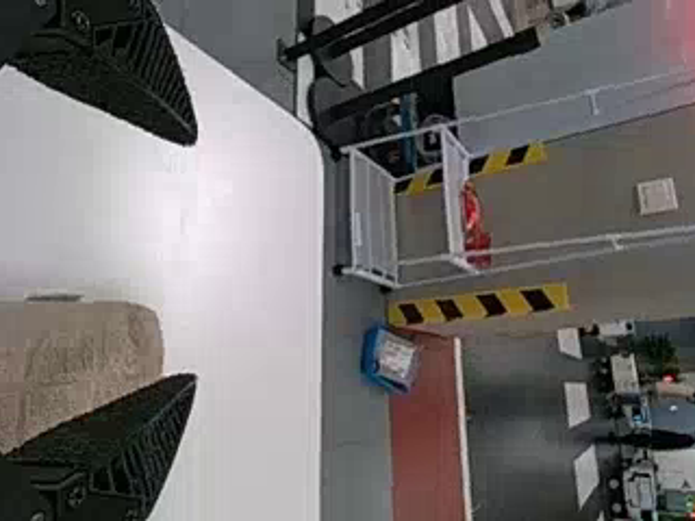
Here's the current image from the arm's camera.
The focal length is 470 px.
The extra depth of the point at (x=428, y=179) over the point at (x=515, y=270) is 32.7 cm.
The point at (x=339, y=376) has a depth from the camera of 183.1 cm.
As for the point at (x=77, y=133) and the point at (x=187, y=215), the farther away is the point at (x=187, y=215).
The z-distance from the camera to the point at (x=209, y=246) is 34.0 cm.
